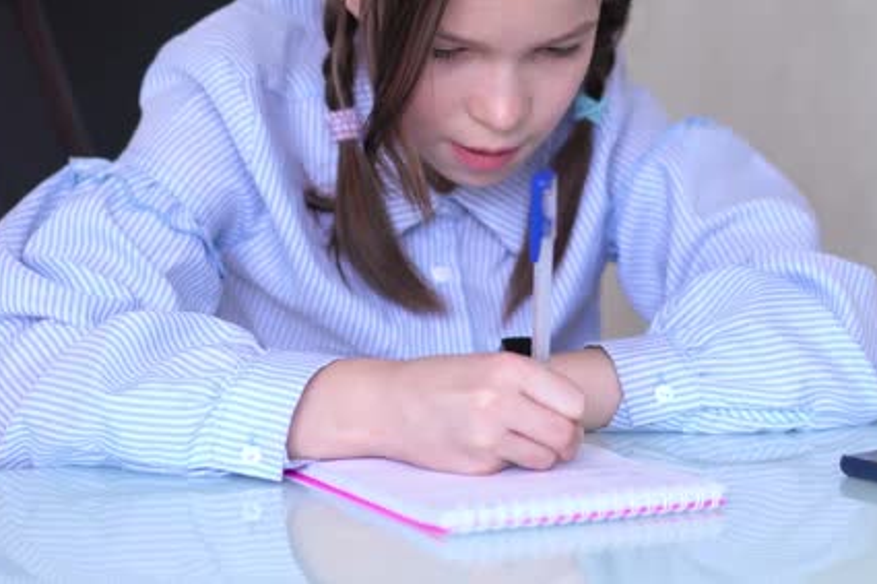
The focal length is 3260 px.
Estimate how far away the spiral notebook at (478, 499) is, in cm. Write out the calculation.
Endpoints: (287, 474), (725, 496)
True size: about 20.0 cm
Apparent size = sqrt((725 - 287)^2 + (496 - 474)^2) = 439 px
Distance from the camera = focal length * true size / apparent size = 3260 * 20.0 / 439 = 148.5 cm
